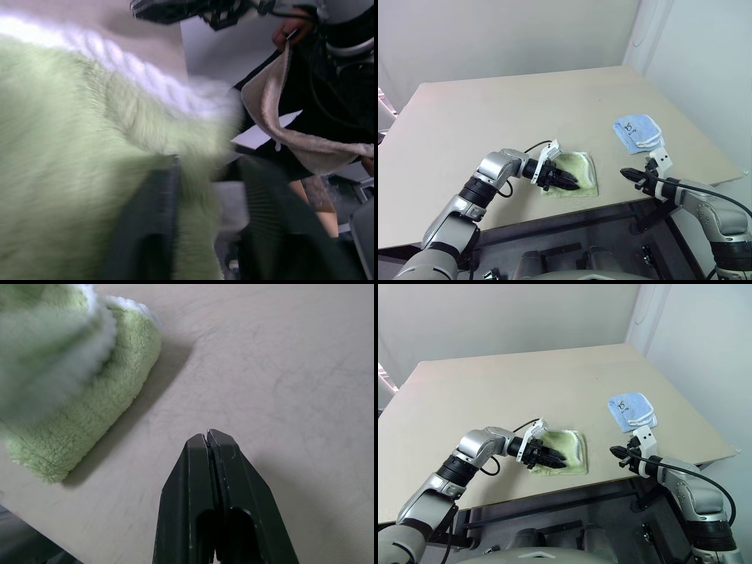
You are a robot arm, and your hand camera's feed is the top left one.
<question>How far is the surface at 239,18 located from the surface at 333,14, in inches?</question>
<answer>~4.5 in</answer>
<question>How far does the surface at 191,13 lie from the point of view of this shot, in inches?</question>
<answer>Roughly 7.5 in.</answer>
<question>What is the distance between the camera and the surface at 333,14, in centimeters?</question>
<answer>24.2 cm from the camera.</answer>
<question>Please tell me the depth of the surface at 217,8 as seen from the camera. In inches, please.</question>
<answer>Close to 7.8 in.</answer>
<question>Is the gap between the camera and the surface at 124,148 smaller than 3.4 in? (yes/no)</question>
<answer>No.</answer>
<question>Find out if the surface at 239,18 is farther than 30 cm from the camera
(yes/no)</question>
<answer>No.</answer>
